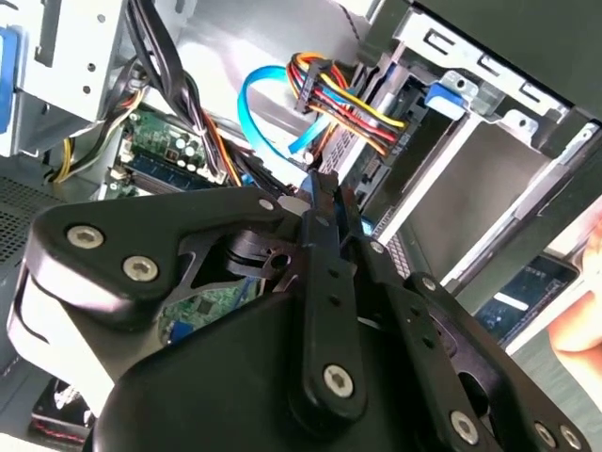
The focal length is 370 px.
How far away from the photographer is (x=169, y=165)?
1.067 feet

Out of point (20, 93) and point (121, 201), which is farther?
point (20, 93)

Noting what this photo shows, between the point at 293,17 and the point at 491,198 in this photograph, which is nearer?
the point at 491,198

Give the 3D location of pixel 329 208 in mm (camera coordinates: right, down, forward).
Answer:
(11, -5, 133)

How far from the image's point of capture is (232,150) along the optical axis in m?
0.274

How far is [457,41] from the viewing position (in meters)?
0.140

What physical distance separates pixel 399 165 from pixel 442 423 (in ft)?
0.457

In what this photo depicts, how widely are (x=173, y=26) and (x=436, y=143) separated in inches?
7.10

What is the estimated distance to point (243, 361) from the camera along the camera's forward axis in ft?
0.220

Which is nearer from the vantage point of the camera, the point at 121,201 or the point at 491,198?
the point at 121,201

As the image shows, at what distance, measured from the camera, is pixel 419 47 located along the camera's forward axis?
0.467 ft

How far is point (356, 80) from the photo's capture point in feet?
0.853

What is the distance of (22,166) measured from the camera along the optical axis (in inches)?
12.95

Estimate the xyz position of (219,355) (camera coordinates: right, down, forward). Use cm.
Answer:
(-1.4, 2.3, 6.6)

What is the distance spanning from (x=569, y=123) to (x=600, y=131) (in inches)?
0.58

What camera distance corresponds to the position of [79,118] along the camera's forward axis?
22.3cm

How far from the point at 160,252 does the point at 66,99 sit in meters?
0.126
